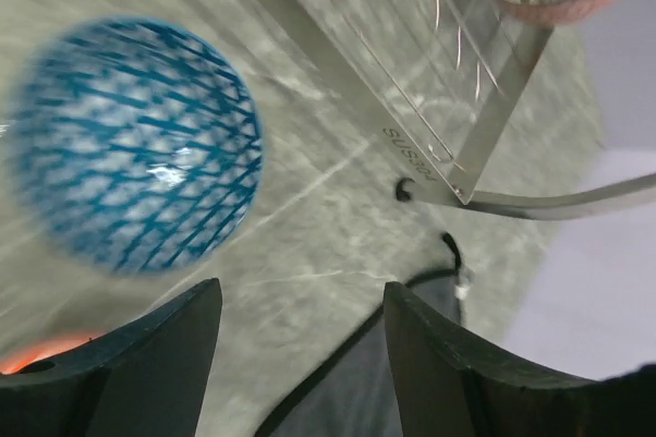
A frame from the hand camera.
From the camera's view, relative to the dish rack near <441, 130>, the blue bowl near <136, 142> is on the left.
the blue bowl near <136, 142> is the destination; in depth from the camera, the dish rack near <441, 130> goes closer
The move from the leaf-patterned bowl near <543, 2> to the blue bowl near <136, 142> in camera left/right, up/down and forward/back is 10.4in left, 4.6in down and 2.6in back.
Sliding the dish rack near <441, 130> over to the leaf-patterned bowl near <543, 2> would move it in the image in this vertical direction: up.
